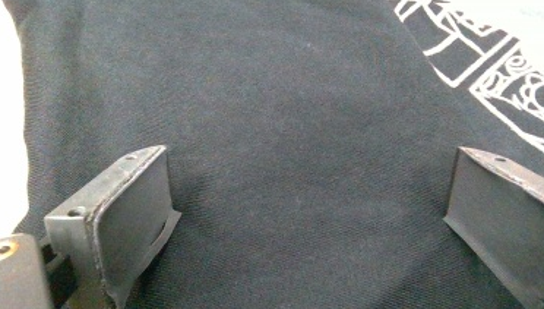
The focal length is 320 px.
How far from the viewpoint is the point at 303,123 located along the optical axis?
101 millimetres

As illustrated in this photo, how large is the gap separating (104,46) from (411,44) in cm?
12.1

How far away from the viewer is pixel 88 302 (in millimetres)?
64

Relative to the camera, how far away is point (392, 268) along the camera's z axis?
0.08 meters

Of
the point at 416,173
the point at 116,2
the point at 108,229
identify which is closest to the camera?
the point at 108,229

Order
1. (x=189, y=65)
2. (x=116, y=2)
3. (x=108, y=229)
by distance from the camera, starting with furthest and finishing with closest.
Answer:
(x=116, y=2) → (x=189, y=65) → (x=108, y=229)

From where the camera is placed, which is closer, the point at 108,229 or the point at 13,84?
the point at 108,229

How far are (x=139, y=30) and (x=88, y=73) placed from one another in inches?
1.14

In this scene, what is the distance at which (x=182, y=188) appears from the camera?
9.5cm

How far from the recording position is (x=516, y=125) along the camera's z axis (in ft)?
0.36

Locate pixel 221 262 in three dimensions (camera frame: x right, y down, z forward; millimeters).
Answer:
(-13, 29, 85)

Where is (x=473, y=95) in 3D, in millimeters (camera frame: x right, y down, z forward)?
(77, -22, 117)

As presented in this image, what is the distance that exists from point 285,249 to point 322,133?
3.7 cm

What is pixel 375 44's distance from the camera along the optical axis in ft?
0.39

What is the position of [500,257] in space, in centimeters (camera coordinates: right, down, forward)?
(5.2, 2.3, 7.1)

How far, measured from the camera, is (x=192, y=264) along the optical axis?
0.09 metres

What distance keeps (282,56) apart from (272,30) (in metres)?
0.02

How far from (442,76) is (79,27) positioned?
0.487ft

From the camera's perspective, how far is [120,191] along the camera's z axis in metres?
0.07

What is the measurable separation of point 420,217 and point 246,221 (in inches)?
1.94

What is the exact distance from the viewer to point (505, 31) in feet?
0.43

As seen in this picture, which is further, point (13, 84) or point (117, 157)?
point (13, 84)
